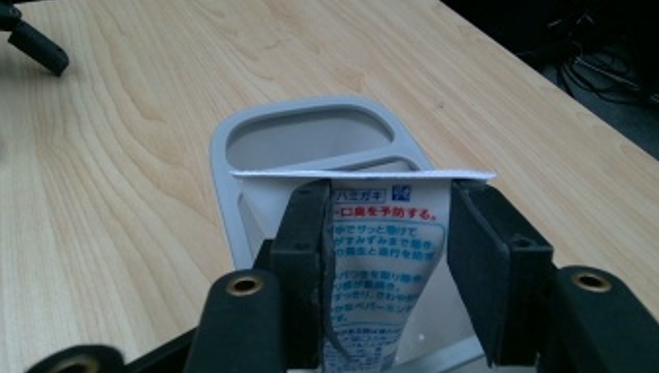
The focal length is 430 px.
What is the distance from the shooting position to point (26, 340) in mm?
221

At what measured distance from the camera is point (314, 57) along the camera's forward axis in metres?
0.40

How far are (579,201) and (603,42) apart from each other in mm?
1725

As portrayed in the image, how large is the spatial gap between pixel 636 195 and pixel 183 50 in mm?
398

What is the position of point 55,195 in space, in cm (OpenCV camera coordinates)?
(-17.3, 0.5, 28.0)

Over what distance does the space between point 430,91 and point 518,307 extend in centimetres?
33.1

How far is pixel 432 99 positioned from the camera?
371 mm

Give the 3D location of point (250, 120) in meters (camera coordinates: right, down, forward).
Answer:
(-0.030, -0.025, 0.167)

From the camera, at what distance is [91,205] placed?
27.7 cm

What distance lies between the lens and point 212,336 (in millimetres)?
58

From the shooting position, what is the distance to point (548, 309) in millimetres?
67

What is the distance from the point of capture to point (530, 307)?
0.07 meters

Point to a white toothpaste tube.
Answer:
(387,271)

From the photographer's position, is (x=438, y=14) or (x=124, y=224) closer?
(x=124, y=224)

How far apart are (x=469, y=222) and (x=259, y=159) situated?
0.11 metres

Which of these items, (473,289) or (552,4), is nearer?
(473,289)

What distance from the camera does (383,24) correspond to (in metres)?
0.45

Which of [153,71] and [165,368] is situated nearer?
[165,368]

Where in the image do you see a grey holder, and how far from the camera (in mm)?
(226, 154), 158 mm
